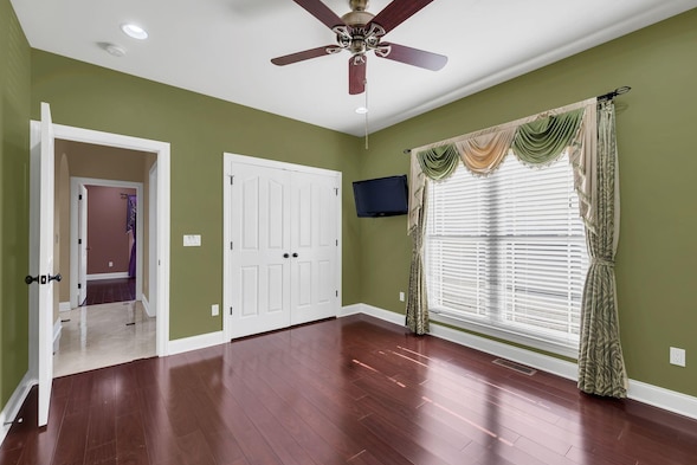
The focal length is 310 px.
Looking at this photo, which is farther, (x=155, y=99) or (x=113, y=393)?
(x=155, y=99)

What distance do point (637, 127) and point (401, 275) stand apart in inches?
111

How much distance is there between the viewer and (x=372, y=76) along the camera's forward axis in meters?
3.14

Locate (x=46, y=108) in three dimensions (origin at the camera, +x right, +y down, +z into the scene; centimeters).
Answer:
(-202, -83, 198)

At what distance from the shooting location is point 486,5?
2169mm

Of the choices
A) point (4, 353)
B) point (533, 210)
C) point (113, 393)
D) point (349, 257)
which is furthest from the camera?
point (349, 257)

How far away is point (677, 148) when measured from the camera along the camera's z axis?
7.61ft

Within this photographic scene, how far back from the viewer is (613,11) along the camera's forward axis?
226 cm

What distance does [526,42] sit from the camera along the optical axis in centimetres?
261

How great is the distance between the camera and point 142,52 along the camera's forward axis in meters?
2.64

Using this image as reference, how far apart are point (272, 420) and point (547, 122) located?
3.33 metres

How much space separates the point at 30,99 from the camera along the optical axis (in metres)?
2.55

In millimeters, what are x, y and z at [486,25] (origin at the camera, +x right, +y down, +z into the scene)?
(1058, -1594, 2380)

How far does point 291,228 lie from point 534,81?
3215 millimetres

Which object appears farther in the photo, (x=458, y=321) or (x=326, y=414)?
(x=458, y=321)

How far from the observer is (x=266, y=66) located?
2.90 metres

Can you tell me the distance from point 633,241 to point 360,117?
3199 mm

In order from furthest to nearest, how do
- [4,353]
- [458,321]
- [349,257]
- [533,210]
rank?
[349,257] > [458,321] > [533,210] > [4,353]

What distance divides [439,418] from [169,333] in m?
2.72

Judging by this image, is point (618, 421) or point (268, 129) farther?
point (268, 129)

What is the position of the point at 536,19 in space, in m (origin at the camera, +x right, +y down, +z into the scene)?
(1.40, -1.60, 2.33)

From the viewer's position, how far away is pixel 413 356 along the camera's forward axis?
3301mm

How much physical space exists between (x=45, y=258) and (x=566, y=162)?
4.12 m
